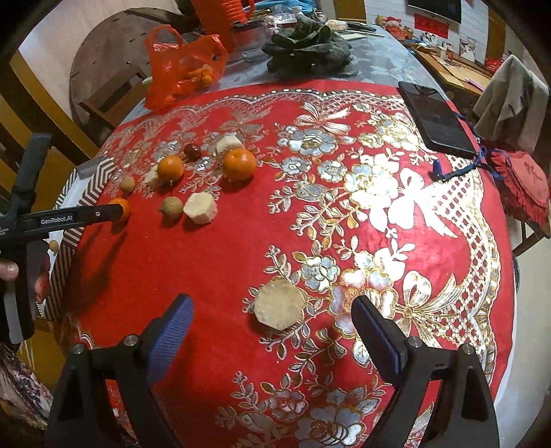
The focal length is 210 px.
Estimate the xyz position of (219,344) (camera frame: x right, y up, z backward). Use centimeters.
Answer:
(-4.1, -8.3, -14.7)

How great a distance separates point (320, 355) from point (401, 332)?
0.233ft

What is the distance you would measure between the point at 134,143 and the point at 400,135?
460 mm

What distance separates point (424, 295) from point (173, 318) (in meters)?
0.166

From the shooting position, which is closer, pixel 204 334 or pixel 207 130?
pixel 204 334

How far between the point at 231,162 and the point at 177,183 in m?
0.091

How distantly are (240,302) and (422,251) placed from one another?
15.1cm

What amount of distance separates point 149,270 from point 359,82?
39.3 centimetres

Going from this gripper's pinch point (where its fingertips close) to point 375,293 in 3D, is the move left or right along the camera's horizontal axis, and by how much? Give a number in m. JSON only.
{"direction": "right", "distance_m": 0.074}

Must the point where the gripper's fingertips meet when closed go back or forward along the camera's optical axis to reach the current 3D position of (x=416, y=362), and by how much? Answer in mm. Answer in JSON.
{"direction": "back", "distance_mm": 75}

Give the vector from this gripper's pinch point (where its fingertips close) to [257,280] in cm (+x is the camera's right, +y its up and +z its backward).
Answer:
(-1.2, 0.3, -3.3)

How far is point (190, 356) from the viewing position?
5.79 inches

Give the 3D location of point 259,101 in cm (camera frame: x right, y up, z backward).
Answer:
(-1.8, 20.6, -27.2)

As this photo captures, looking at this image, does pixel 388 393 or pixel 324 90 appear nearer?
pixel 388 393

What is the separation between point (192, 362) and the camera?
14.5cm

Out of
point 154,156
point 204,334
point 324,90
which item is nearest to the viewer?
point 204,334

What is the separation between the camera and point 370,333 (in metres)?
0.086

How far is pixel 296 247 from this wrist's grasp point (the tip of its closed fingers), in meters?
0.050

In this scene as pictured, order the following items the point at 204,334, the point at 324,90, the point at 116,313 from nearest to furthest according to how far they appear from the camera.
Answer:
the point at 204,334 → the point at 116,313 → the point at 324,90

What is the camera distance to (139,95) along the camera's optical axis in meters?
0.736

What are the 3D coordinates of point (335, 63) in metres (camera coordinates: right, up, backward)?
(0.110, 0.300, -0.261)

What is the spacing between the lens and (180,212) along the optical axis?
7.96 inches

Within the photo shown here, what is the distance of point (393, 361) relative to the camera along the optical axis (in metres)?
0.061

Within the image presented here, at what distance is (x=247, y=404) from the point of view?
122 millimetres

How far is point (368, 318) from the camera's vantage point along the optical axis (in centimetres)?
8.9

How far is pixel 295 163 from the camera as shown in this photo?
20.2cm
